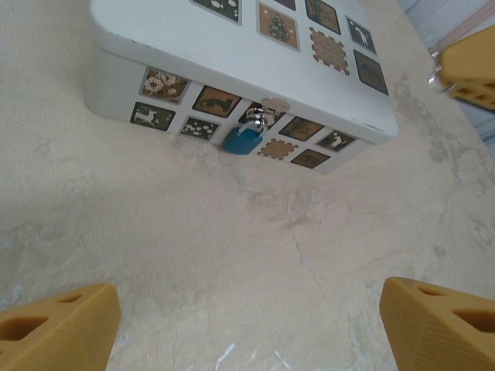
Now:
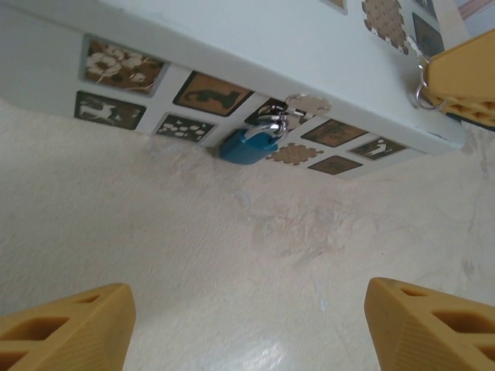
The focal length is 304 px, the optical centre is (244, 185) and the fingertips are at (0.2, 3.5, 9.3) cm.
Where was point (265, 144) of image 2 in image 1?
[253, 137]
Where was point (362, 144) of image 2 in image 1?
[323, 137]
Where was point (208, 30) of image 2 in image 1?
[211, 62]
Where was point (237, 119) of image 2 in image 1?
[233, 119]
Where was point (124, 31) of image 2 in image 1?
[168, 63]
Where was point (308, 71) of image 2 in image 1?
[272, 83]
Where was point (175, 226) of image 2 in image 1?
[192, 192]
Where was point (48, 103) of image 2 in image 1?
[116, 111]
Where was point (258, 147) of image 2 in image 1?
[249, 139]
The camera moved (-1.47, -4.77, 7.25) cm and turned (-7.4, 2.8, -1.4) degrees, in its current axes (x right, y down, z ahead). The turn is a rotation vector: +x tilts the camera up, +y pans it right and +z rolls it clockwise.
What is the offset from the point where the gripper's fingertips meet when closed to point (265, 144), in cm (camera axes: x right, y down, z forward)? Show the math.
Same point in image 1: (253, 137)
Lens distortion: small
Without the rotation = (253, 137) rotated by (7.4, -2.8, 1.4) degrees = (240, 96)
Shift in y = 96 - 144 = -48 px
Pixels from centre = 96 - 185 = -89 px
Depth = (focal length * move down - pixels from centre * move ahead) / shift = (304 * (-4.77) - (-89) * 7.25) / (-48) = (-1450.08 - (-645.25)) / (-48) = -804.83 / (-48) = 16.8 cm
Right of the camera = (x - centre x) * depth / focal length = (265 - 244) * 16.8 / 304 = 1.2 cm
Down from the camera = (y - centre y) * depth / focal length = (144 - 185) * 16.8 / 304 = -2.3 cm
Offset = (right, down, depth) - fingertips = (1.2, -2.3, 16.8) - (0.2, 3.5, 9.3) = (1.0, -5.8, 7.5) cm
Is that point where the fingertips would close? no
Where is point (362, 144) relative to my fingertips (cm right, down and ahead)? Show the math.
Same point in image 1: (323, 137)
Lens distortion: small
Without the rotation = (323, 137) rotated by (7.4, -2.8, 1.4) degrees = (311, 98)
Shift in x = 311 - 362 = -51 px
Pixels from centre = 311 - 244 = 67 px
Depth = (focal length * move right - pixels from centre * move ahead) / shift = (304 * (-1.47) - 67 * 7.25) / (-51) = (-446.88 - 485.75) / (-51) = -932.63 / (-51) = 18.3 cm
Right of the camera = (x - centre x) * depth / focal length = (362 - 244) * 18.3 / 304 = 7.1 cm
Down from the camera = (y - centre y) * depth / focal length = (144 - 185) * 18.3 / 304 = -2.5 cm
Offset = (right, down, depth) - fingertips = (7.1, -2.5, 18.3) - (0.2, 3.5, 9.3) = (6.9, -6.0, 9.0) cm
Is that point where the fingertips would close? no
